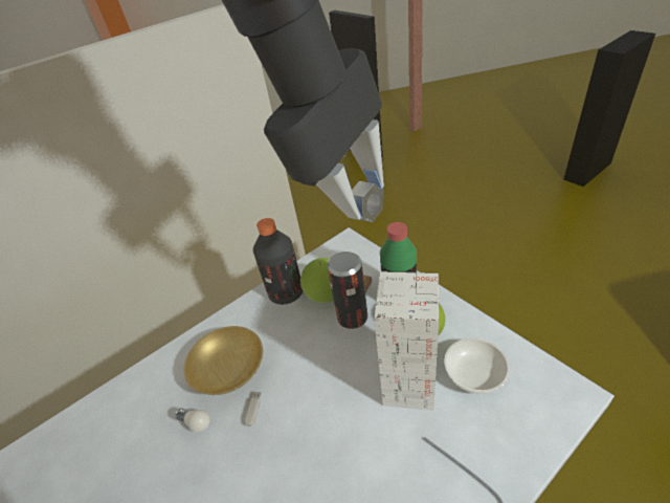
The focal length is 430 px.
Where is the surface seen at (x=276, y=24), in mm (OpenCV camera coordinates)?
(-42, -163, 308)

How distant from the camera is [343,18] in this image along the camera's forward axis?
6.799 ft

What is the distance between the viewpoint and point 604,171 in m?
2.138

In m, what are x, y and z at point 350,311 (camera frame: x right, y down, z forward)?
(0.024, 0.096, 0.683)

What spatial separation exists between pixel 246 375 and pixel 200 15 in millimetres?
629

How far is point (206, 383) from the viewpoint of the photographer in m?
0.667

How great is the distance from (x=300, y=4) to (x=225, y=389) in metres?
0.538

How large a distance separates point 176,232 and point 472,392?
675mm

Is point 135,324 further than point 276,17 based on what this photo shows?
Yes

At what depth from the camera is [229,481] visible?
0.560 meters

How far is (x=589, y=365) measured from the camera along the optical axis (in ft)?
4.534

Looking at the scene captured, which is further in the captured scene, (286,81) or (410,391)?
(410,391)

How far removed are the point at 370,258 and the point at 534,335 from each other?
0.941 m

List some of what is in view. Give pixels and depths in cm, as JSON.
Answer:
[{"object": "nut", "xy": [373, 202], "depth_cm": 49.1}, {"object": "USB stick", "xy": [252, 409], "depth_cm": 62.1}, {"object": "bowl", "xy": [223, 361], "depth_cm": 69.8}, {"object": "can", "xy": [348, 289], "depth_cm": 64.9}]

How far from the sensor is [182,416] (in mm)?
615

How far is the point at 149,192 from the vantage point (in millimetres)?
850

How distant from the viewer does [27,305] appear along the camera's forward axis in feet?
2.621

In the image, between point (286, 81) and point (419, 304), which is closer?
point (286, 81)
